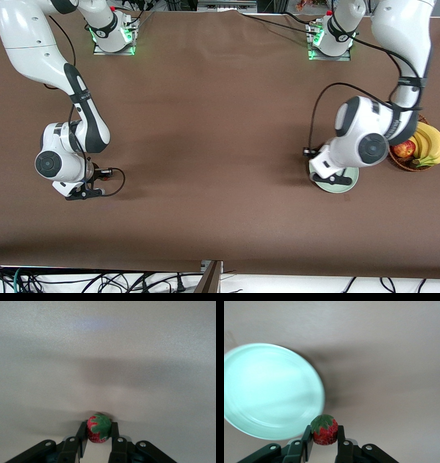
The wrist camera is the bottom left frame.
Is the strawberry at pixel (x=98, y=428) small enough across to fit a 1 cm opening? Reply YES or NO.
NO.
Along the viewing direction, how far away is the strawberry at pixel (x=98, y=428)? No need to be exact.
The distance between the lens and the strawberry at pixel (x=98, y=428) is 14 cm.
